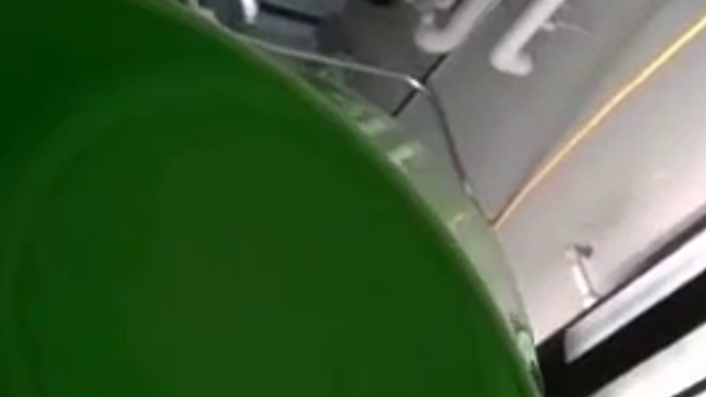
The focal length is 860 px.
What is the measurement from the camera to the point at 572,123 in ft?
8.238

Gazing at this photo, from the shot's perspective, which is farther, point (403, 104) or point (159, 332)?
point (403, 104)

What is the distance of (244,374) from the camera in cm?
14.6

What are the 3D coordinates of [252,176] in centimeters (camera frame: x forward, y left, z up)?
(13.6, 1.5, 0.3)

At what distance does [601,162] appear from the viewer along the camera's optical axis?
241.1 centimetres

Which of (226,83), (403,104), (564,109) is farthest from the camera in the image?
(403,104)

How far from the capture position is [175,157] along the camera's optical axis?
14.0cm

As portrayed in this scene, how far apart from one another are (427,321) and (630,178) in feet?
7.598

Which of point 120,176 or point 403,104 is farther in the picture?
point 403,104

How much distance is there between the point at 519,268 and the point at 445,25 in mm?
783

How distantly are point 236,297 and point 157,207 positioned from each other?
19mm

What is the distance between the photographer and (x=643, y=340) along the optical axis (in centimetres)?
125.2

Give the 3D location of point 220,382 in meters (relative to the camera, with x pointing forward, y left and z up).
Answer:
(0.148, 0.022, -0.032)

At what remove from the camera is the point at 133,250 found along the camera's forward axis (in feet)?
0.487

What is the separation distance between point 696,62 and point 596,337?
1.134 meters

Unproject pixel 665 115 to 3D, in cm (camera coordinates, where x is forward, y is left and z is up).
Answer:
(224.5, -83.4, 22.3)

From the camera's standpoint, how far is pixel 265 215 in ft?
0.450

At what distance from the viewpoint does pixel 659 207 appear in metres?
2.231

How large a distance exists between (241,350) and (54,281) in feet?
0.116

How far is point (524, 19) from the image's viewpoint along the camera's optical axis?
8.125 feet

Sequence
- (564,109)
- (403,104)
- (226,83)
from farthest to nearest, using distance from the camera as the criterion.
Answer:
(403,104)
(564,109)
(226,83)

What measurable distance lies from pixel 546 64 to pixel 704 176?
2.229 ft
